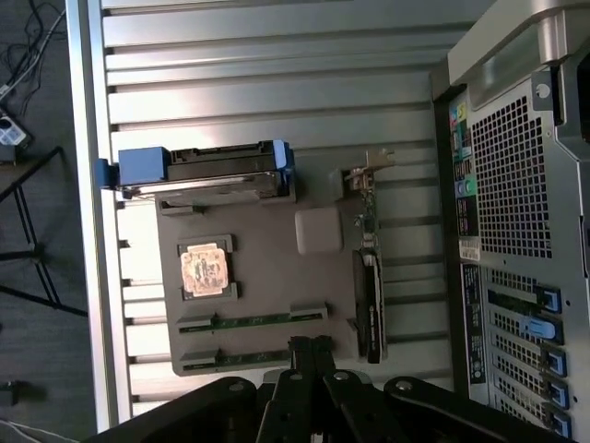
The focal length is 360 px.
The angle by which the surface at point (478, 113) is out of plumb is 1°.
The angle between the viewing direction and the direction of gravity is 2°.
